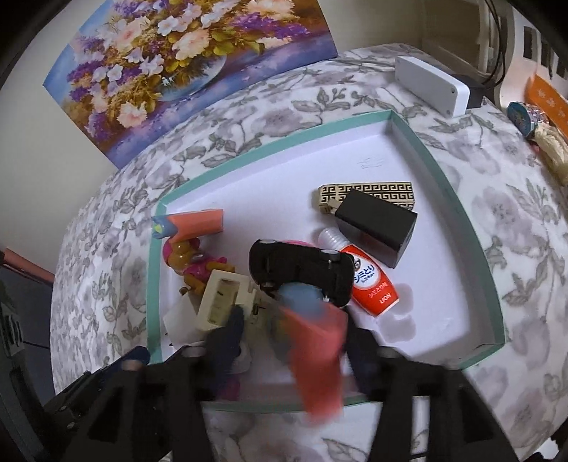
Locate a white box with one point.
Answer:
(433, 83)

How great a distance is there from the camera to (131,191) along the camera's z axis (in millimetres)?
359

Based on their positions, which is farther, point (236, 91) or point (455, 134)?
point (236, 91)

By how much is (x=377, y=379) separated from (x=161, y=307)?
0.704 feet

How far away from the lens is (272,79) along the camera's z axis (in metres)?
0.346

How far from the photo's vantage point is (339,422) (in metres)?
0.113

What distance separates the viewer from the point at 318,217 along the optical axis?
18.9 centimetres

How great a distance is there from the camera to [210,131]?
32.6 centimetres

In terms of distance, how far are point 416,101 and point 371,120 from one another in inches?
4.11

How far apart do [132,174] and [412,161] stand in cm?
50.8

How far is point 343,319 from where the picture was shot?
0.315 ft

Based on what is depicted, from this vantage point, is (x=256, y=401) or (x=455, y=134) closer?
(x=256, y=401)

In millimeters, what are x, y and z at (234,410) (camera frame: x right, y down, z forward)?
(-37, 126, 117)

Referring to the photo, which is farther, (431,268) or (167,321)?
(167,321)

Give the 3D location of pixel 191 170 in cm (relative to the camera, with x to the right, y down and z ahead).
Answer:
(-13.4, -9.0, 29.6)

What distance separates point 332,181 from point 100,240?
465mm

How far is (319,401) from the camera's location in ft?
0.279

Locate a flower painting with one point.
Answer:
[184, 65]

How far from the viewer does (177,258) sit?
18.5 centimetres
